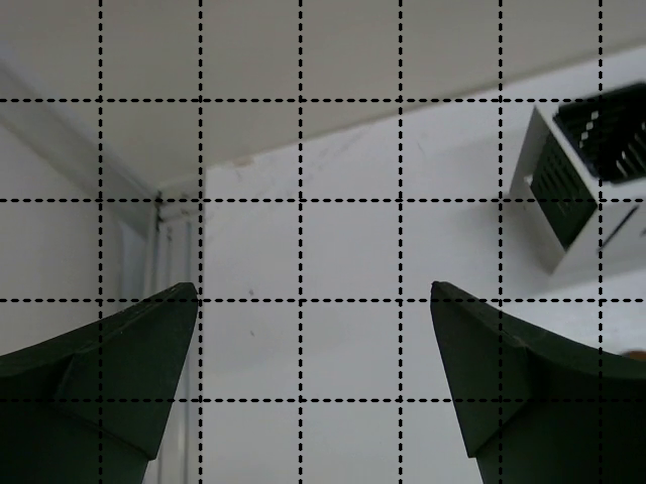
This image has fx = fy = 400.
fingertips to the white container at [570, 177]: 27.8 cm
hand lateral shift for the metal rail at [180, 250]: left by 18.7 cm
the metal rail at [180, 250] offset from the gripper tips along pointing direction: 24.6 cm
